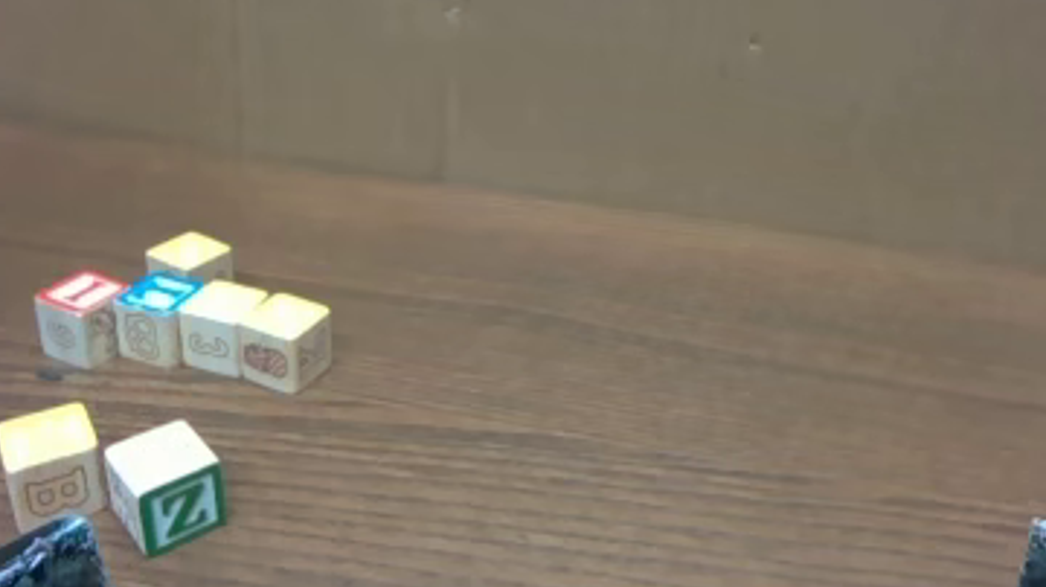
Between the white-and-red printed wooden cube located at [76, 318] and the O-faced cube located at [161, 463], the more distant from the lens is the white-and-red printed wooden cube.
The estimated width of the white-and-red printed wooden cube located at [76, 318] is 1.4 inches.
